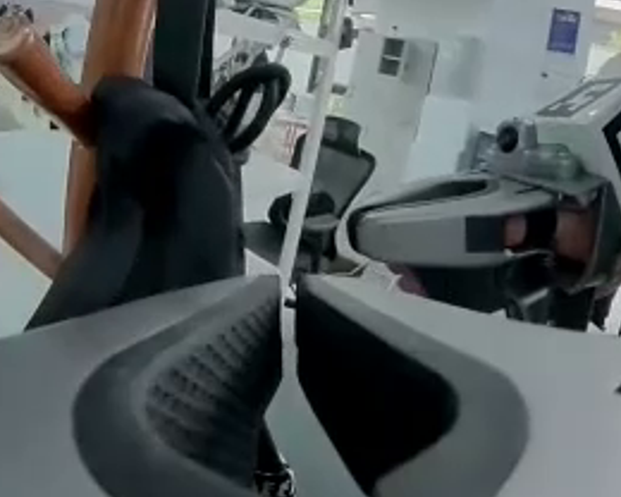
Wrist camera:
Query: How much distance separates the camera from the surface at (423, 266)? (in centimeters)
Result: 19.6cm
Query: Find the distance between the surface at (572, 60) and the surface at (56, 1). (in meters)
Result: 4.602m
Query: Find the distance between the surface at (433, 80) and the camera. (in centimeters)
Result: 375.4cm
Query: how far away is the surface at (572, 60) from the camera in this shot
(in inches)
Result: 123.9in
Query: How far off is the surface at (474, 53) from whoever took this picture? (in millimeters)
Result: 3477mm
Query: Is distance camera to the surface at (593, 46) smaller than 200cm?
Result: nope
